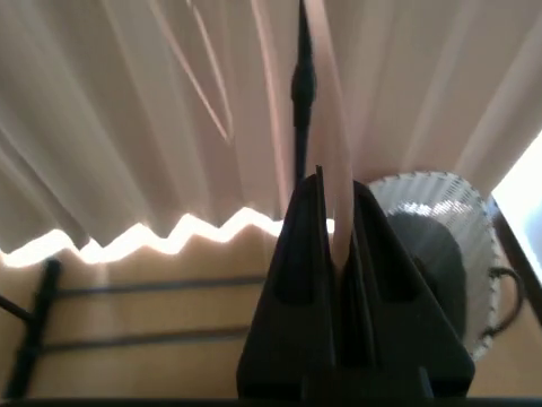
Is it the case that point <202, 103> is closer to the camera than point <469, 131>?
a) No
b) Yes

b)

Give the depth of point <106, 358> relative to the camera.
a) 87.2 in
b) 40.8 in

b)

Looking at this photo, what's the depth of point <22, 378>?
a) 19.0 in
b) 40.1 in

b)

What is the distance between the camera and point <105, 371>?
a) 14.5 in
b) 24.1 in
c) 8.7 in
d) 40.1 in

d)

